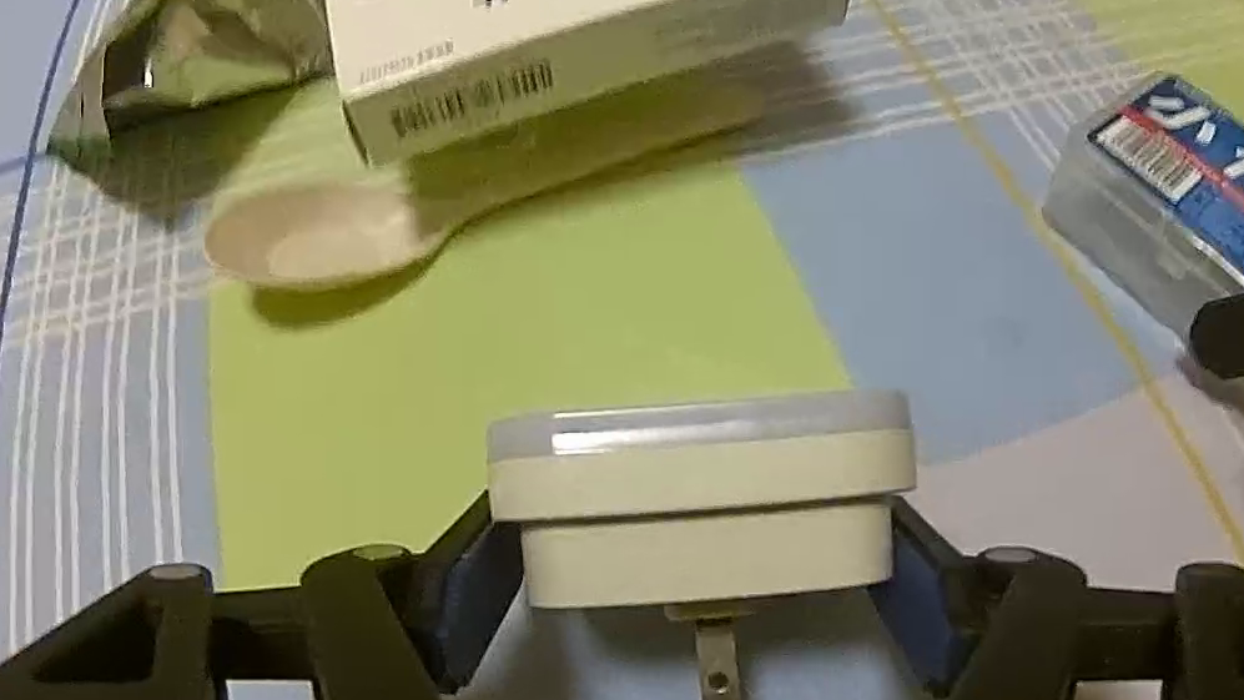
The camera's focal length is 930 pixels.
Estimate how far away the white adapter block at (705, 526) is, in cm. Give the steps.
Actual span ~ 2.8 cm
Edges: (697, 404), (711, 602)
Span in the image = sqrt((711 - 697)**2 + (602 - 404)**2) = 198 px
Depth = focal length * actual span / span in the image = 930 * 2.8 / 198 = 13.2 cm
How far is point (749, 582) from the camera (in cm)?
12.4
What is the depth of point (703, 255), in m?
0.243
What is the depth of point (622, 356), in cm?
22.5
